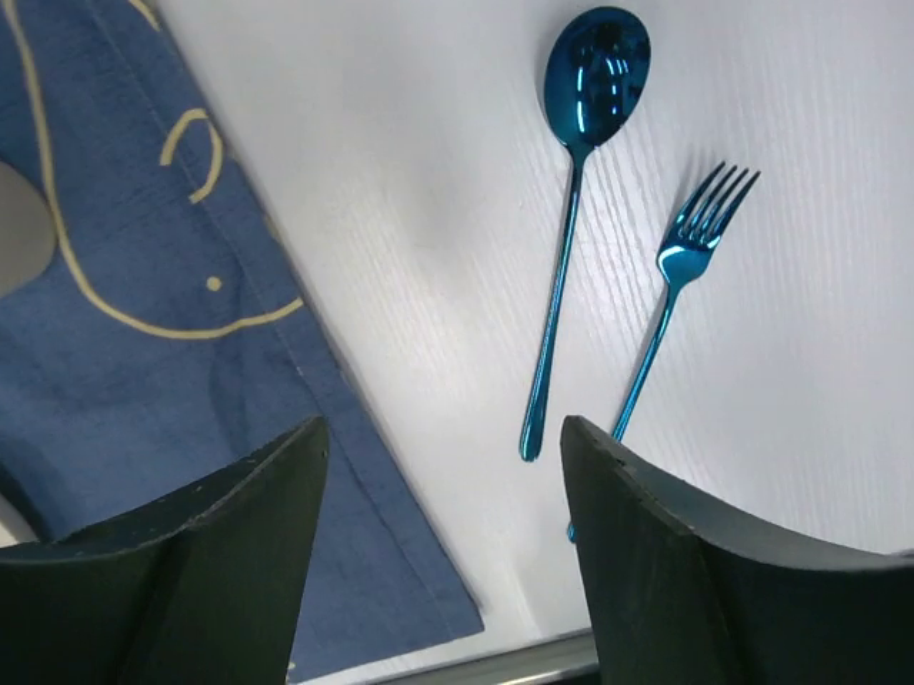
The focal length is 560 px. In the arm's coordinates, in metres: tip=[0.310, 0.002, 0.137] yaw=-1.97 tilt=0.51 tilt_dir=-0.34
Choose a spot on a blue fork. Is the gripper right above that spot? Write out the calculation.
Blue fork: pixel (696, 229)
Going straight down, the gripper lands at: (455, 297)
Offset right in the image ≈ 0.108 m
Offset up in the image ≈ 0.035 m
Image right, in the arm's axes = (cos(yaw), sin(yaw)) = (cos(-1.97), sin(-1.97)) = (-0.389, -0.921)
Image up, in the arm's axes = (-sin(yaw), cos(yaw)) = (0.921, -0.389)
Move = offset right × image right + offset up × image up = 0.108 × (-0.389, -0.921) + 0.035 × (0.921, -0.389) = (-0.010, -0.113) m
Goal = tip + move = (0.310, 0.002) + (-0.010, -0.113) = (0.300, -0.111) m
Distance to move = √((-0.010)² + (-0.113)²) = 0.113 m
Lined up (within 0.02 m)? 0.113 ≥ 0.02, so no
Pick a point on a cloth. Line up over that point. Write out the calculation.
Cloth: pixel (166, 348)
Going straight down, the gripper lands at: (455, 297)
Offset right in the image ≈ -0.142 m
Offset up in the image ≈ -0.028 m
Image right, in the arm's axes = (cos(yaw), sin(yaw)) = (cos(-1.97), sin(-1.97)) = (-0.389, -0.921)
Image up, in the arm's axes = (-sin(yaw), cos(yaw)) = (0.921, -0.389)
Move = offset right × image right + offset up × image up = -0.142 × (-0.389, -0.921) + (-0.028) × (0.921, -0.389) = (0.029, 0.142) m
Goal = tip + move = (0.310, 0.002) + (0.029, 0.142) = (0.339, 0.144) m
Distance to move = √(0.029² + 0.142²) = 0.145 m
Already lined up (within 0.02 m)? 0.145 ≥ 0.02, so no
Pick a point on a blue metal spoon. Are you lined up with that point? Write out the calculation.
Blue metal spoon: pixel (597, 64)
Going straight down, the gripper lands at: (455, 297)
Offset right in the image ≈ 0.054 m
Offset up in the image ≈ 0.099 m
Image right, in the arm's axes = (cos(yaw), sin(yaw)) = (cos(-1.97), sin(-1.97)) = (-0.389, -0.921)
Image up, in the arm's axes = (-sin(yaw), cos(yaw)) = (0.921, -0.389)
Move = offset right × image right + offset up × image up = 0.054 × (-0.389, -0.921) + 0.099 × (0.921, -0.389) = (0.070, -0.088) m
Goal = tip + move = (0.310, 0.002) + (0.070, -0.088) = (0.380, -0.086) m
Distance to move = √(0.070² + (-0.088)²) = 0.112 m
Lined up (within 0.02 m)? 0.112 ≥ 0.02, so no
